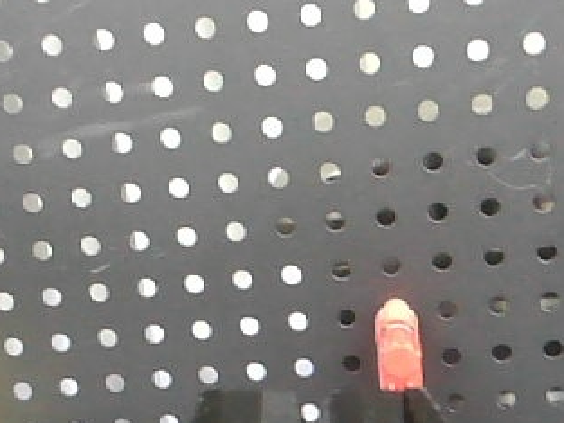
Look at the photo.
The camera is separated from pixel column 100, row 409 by 12 inches.
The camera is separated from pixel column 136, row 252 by 11 inches.
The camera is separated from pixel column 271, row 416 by 4 inches.
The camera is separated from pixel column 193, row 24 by 10 inches.
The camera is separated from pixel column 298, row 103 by 11 inches.
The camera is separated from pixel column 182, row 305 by 11 inches.
